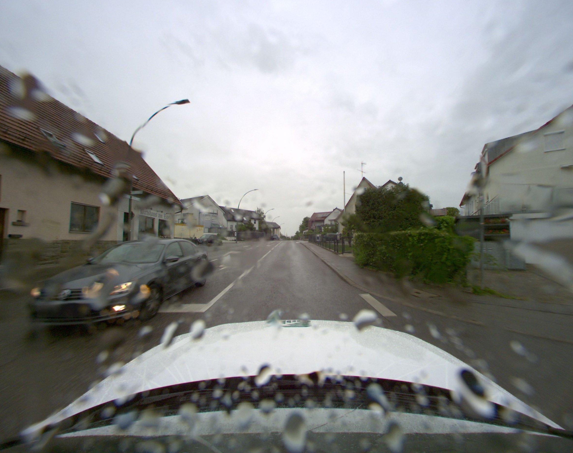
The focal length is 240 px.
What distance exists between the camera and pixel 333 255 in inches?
545

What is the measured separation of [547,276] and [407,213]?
16.5ft

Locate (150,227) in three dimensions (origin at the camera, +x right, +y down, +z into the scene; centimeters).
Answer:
(-1116, 12, 1954)

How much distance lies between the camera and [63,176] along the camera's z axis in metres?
11.8

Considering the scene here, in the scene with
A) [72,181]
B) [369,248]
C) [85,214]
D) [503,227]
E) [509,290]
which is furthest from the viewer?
[85,214]

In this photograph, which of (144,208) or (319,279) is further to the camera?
(144,208)

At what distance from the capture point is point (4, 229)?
948 centimetres

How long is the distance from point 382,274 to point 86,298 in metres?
7.30

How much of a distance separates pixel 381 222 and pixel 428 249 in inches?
197

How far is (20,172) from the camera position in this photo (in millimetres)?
9934

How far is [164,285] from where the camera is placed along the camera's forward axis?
4734 millimetres

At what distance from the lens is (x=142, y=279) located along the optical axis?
13.8 feet

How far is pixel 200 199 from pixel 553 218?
179 feet

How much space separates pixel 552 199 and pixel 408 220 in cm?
757

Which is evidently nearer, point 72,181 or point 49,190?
point 49,190

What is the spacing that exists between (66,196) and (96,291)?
11568 mm

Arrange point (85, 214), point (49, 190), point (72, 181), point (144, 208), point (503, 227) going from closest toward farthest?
point (503, 227), point (49, 190), point (72, 181), point (85, 214), point (144, 208)

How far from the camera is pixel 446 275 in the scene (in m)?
6.13

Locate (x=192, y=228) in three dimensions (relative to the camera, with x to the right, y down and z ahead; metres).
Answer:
(-15.58, 0.43, 39.61)

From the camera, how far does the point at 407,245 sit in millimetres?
6969

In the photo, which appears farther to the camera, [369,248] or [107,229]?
[107,229]

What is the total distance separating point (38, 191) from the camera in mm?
10599

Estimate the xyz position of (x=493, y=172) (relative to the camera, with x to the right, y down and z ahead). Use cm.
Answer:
(1469, -379, 1674)
